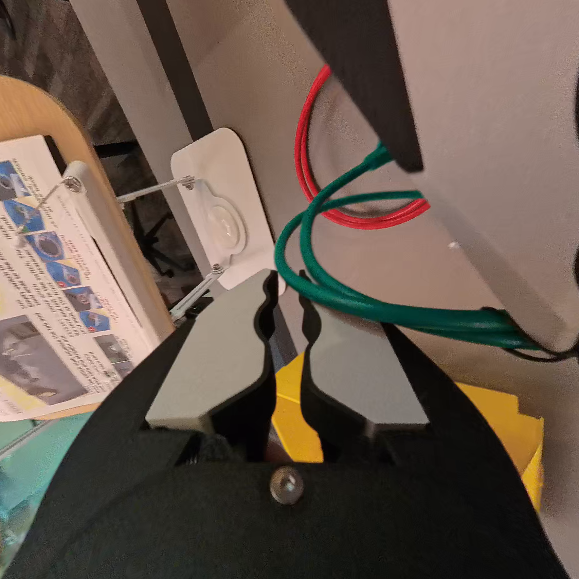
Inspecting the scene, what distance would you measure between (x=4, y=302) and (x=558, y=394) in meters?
0.529

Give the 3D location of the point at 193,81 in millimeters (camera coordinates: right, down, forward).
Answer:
(-111, -239, 321)

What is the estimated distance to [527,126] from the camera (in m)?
0.038

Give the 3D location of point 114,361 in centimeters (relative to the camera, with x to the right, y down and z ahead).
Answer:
(-20.6, 8.5, 32.1)

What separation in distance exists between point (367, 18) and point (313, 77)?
251mm

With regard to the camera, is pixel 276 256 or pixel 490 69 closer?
pixel 490 69

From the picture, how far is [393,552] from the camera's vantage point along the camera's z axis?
0.041 meters

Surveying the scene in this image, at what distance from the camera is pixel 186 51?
12.07 inches

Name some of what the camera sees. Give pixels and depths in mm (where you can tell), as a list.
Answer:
- wooden instruction board [34, 251]: 253 mm
- red ethernet cord [302, 138]
- coiled green ethernet cord [369, 304]

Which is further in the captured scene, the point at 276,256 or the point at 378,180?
the point at 378,180

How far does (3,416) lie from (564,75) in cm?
53.0

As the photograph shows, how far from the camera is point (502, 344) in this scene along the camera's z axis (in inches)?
2.91

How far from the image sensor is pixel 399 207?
0.818 ft

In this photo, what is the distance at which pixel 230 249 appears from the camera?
423 mm

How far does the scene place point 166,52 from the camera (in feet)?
1.062

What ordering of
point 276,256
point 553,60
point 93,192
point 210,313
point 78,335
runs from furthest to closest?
point 78,335 → point 93,192 → point 276,256 → point 210,313 → point 553,60

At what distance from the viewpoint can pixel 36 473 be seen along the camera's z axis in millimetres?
3849

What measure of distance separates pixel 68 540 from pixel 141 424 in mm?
21
